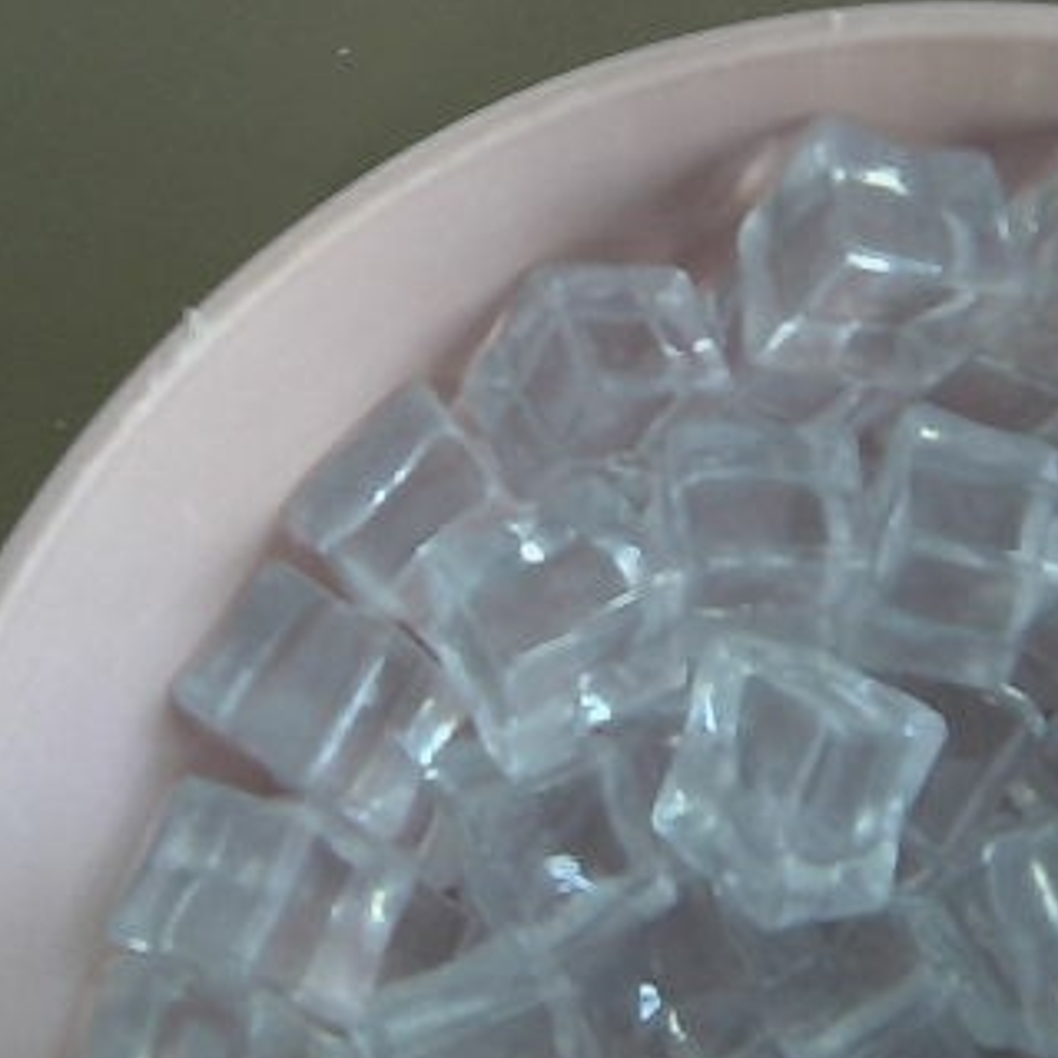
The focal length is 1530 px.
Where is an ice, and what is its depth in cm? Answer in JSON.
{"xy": [804, 761], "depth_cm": 17.3}
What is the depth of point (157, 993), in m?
0.170
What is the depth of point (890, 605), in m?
0.175
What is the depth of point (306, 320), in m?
0.156
